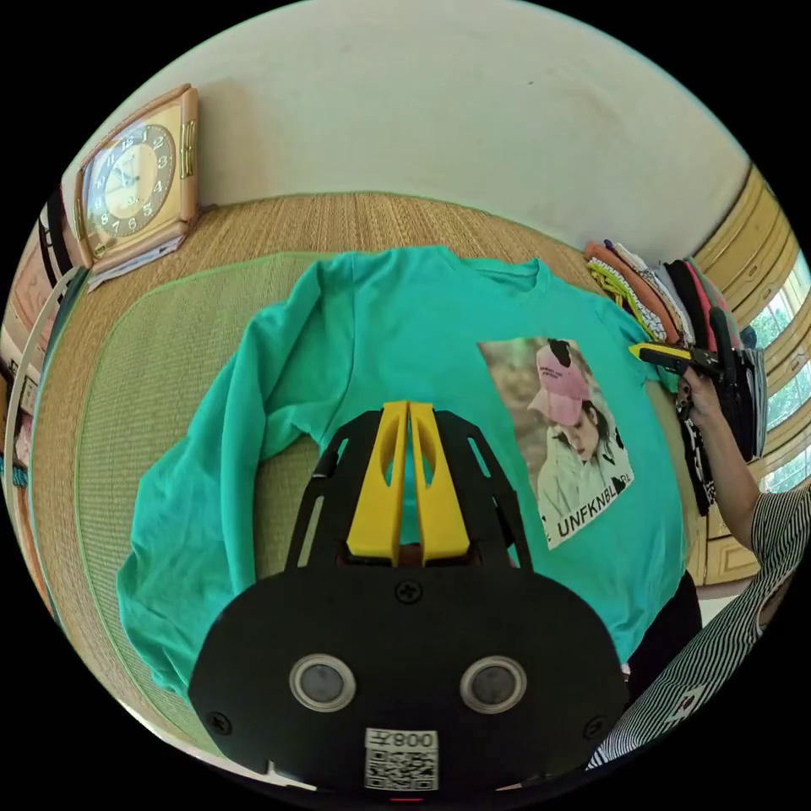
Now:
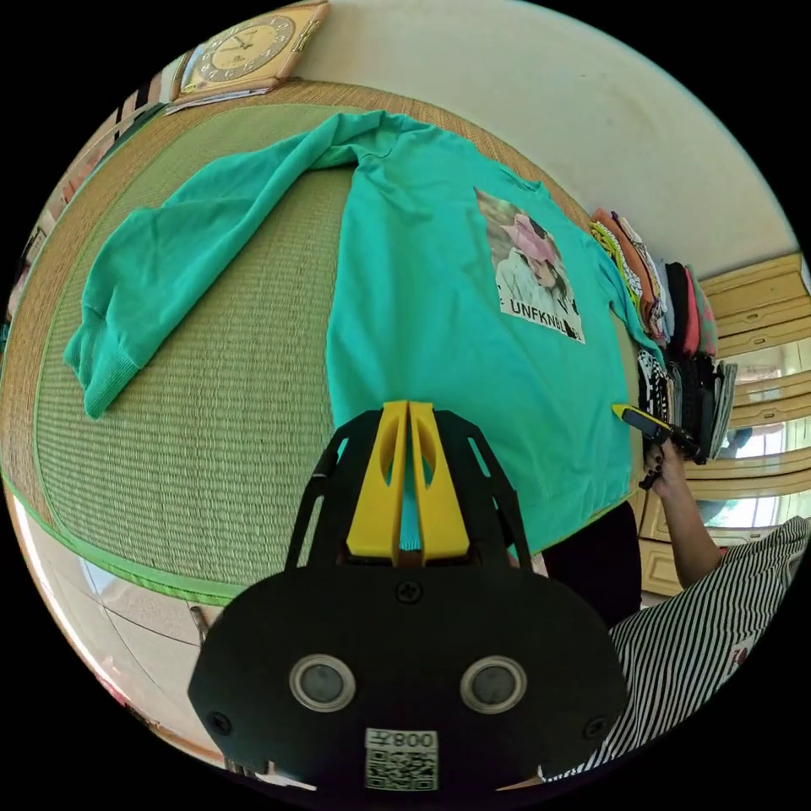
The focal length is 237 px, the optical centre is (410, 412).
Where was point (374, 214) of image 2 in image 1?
hidden
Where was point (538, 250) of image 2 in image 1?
[572, 398]
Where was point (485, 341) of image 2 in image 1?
hidden
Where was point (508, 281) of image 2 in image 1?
[552, 500]
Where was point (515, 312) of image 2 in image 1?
[564, 537]
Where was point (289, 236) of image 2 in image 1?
hidden
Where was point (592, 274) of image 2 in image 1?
[620, 353]
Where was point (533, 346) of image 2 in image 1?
[584, 559]
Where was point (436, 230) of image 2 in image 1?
hidden
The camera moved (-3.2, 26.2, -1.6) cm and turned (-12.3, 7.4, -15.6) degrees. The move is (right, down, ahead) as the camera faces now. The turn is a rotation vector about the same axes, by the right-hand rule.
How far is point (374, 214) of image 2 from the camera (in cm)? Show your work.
In image 1: hidden, so can't triangulate
Depth ≈ 19.8 cm
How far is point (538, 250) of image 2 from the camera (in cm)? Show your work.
In image 1: (572, 398)
Lens distortion: too large to triangulate
Depth ≈ 33.2 cm
